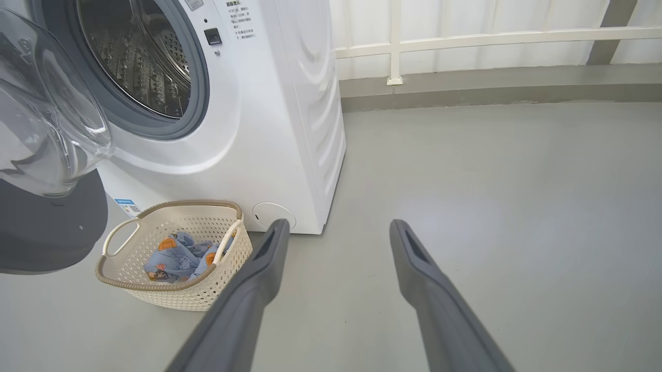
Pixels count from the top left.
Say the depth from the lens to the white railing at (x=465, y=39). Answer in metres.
roughly 1.004 m
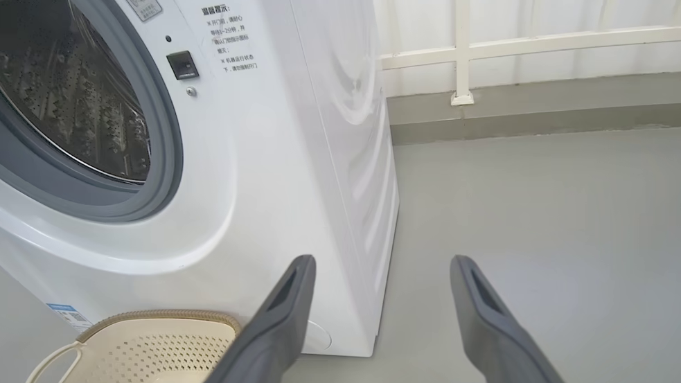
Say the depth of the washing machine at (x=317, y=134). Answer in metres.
roughly 0.326 m
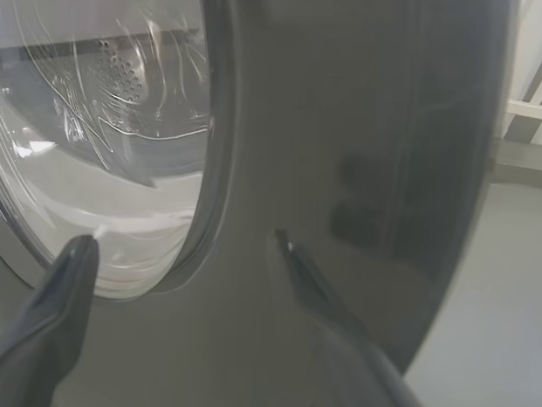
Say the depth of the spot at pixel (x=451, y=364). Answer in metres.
roughly 0.752 m
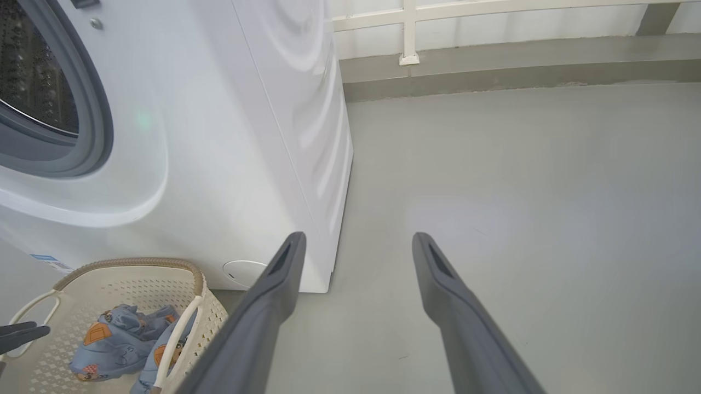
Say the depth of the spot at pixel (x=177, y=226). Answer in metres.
roughly 0.342 m
